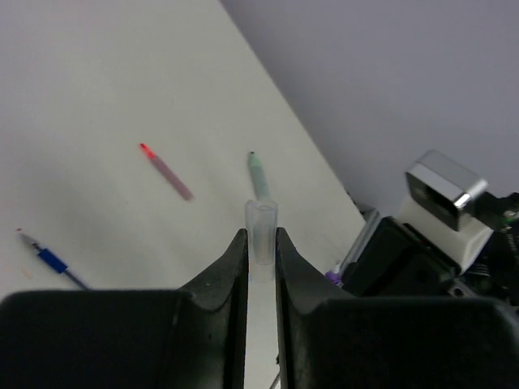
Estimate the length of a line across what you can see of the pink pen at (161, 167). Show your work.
Physical size ≈ 10.2 cm
Edges: (140, 143), (190, 198)
Size in the image = √((190 − 140)² + (198 − 143)²) = 74 px
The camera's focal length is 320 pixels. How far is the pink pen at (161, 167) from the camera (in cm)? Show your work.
Distance from the camera = focal length × physical size / size in the image = 320 × 10.2 / 74 = 44.1 cm
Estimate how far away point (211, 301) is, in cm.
6.9
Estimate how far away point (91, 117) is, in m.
0.41
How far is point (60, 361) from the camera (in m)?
0.03
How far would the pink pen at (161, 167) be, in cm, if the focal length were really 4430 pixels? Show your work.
Distance from the camera = focal length × physical size / size in the image = 4430 × 10.2 / 74 = 610.6 cm
